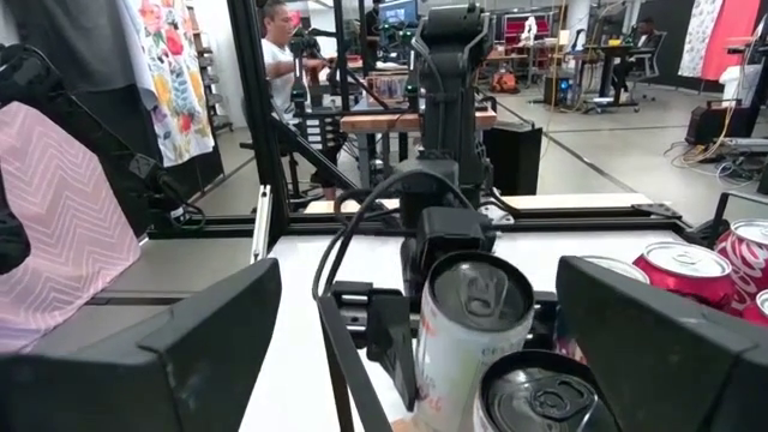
- What side-to-side motion aligns the claw with the red can located at (687, 269)?
- 21.1 cm right, approximately.
- how much to nudge the hand left or right for the canned beverage located at (478, 289)
- Around 4.0 cm right.
- Could you estimate how far the canned beverage located at (478, 289) is from the camera?
- 20.7 cm.
- Would moving the gripper 10 cm in its pointing direction leave it still before the red can located at (687, 269)?
- yes
